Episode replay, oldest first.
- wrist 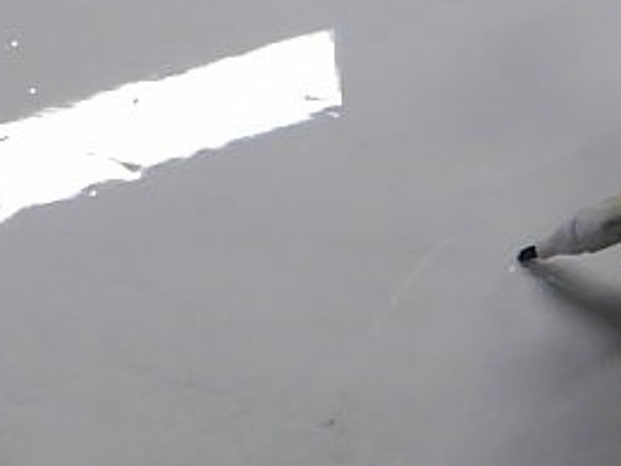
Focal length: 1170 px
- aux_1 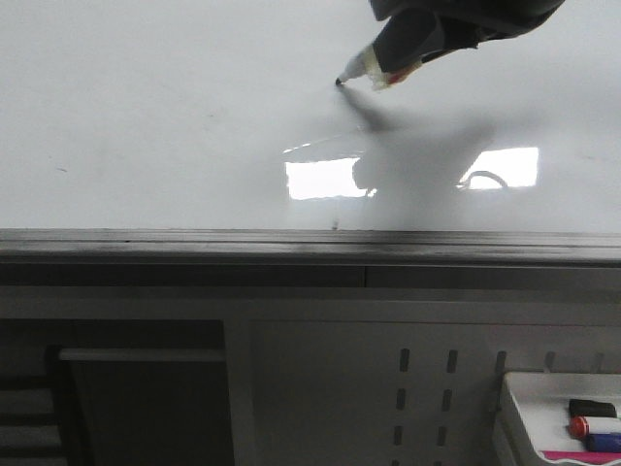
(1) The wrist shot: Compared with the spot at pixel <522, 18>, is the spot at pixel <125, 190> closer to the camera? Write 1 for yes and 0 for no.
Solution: 1
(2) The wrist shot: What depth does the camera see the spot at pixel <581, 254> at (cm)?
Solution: 41.7 cm
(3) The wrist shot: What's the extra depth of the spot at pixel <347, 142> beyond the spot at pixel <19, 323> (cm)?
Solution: 5.8 cm
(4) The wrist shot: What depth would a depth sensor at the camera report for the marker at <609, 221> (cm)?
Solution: 40.1 cm
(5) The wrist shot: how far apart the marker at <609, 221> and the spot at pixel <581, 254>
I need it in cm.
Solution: 2.1 cm
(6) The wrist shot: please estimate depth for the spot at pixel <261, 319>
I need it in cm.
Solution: 37.8 cm
